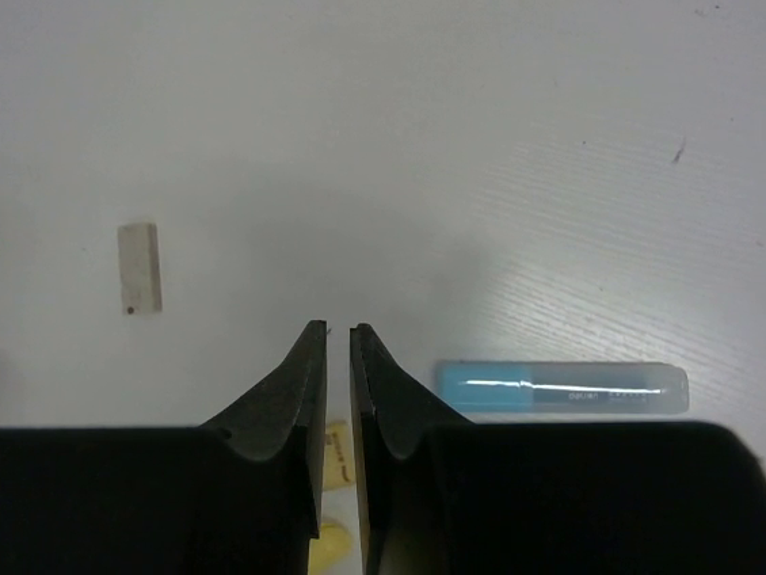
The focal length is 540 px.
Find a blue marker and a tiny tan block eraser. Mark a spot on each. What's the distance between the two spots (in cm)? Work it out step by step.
Blue marker: at (628, 388), depth ≈ 25.6 cm
Tiny tan block eraser: at (137, 239), depth ≈ 32.7 cm
Offset in the image plane ≈ 27.5 cm
Depth offset = 32.7 - 25.6 = 7.1 cm
Straight-line distance = √(offset in the image plane² + depth offset²) = √(27.5² + 7.1²) = 28.4 cm
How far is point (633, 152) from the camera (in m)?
0.27
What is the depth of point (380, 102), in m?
0.30
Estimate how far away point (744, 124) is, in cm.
26.1
